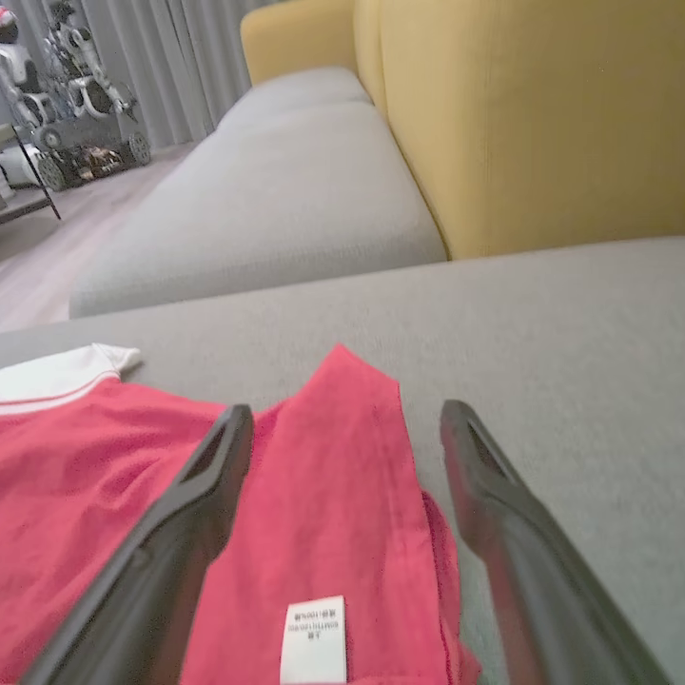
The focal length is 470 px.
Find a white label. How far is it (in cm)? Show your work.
Location: (312, 650)
Edges: (283, 641), (344, 639)
Span in the image = √((344 - 283)² + (641 - 639)²) = 61 px
Physical span ≈ 2.5 cm
Depth = focal length × physical span / span in the image = 470 × 2.5 / 61 = 19.3 cm
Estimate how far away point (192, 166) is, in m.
1.059
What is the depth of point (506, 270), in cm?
42.3
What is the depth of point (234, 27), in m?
3.134
